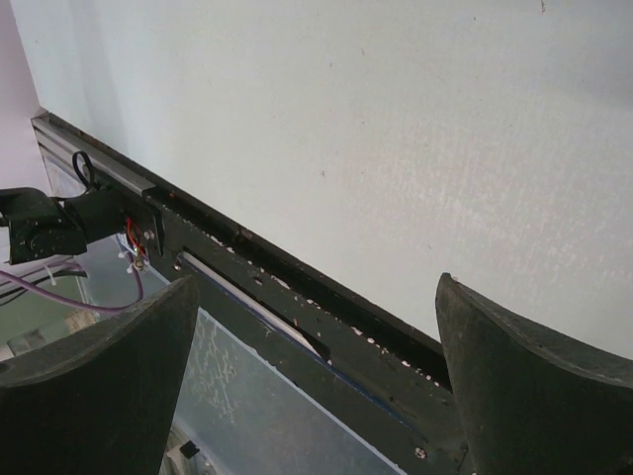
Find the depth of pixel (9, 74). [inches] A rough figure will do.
27 inches.
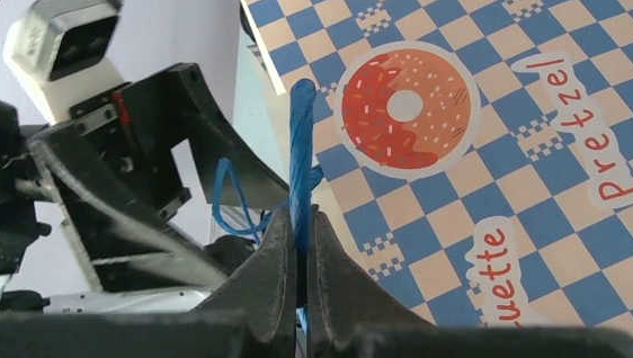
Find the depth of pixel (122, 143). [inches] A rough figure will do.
11 inches.
